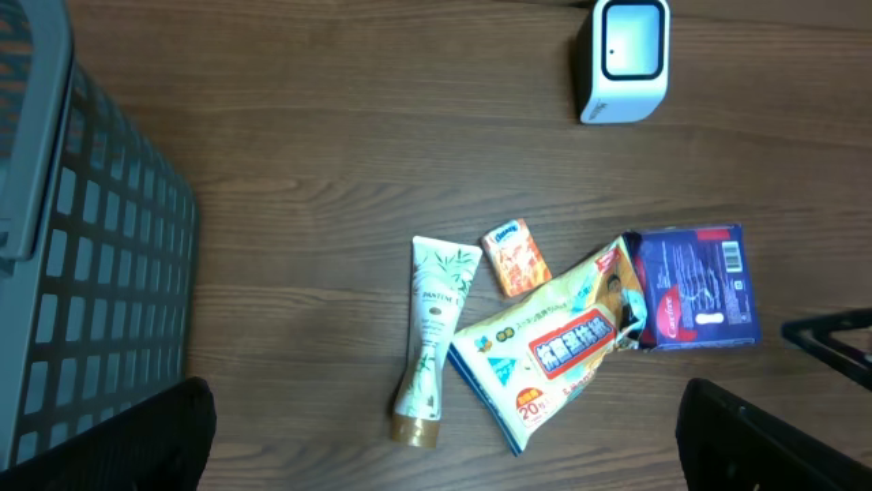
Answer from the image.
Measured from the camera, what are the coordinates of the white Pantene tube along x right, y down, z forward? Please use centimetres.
(0.6, 1.4, 48.3)
